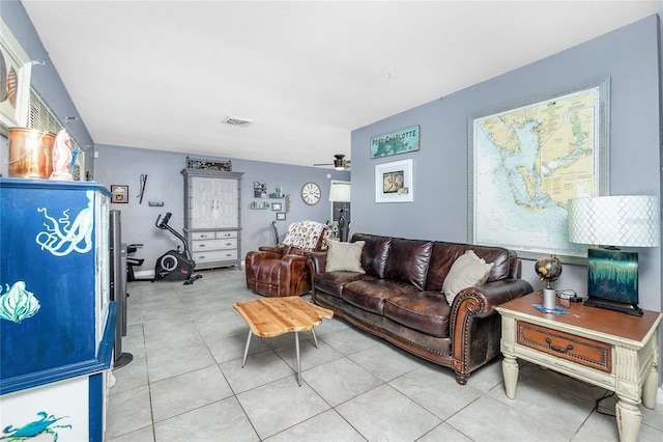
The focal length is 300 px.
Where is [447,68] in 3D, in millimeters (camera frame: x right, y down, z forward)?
(1019, -1338, 2615)

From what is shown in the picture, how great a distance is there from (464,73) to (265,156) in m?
4.66

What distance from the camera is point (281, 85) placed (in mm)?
2951

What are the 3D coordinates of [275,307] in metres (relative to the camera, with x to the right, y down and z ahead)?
(-0.48, 0.73, 2.51)

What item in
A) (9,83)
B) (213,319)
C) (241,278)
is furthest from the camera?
(241,278)

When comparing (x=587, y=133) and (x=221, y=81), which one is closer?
(x=587, y=133)

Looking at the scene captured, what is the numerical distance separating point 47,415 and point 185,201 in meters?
5.28

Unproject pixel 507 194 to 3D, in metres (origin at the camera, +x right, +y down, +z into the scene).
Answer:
(1.59, -0.24, 2.69)

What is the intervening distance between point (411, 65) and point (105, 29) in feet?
7.60

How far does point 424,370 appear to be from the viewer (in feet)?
7.43

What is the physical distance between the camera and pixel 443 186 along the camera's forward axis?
325cm

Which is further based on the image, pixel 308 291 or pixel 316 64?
pixel 308 291

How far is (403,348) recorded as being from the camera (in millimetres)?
2432

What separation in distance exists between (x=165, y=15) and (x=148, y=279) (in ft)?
16.0

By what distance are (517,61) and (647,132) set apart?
3.52 feet

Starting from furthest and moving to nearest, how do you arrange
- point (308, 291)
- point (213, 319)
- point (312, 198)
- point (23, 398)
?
point (312, 198)
point (308, 291)
point (213, 319)
point (23, 398)

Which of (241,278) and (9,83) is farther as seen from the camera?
(241,278)

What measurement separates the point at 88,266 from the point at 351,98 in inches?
112

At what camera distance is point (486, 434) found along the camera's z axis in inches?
63.0

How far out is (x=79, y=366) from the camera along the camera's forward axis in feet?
3.93

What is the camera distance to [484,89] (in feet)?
9.44

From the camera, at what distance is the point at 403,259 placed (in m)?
3.13

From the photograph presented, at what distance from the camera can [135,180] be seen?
567 centimetres
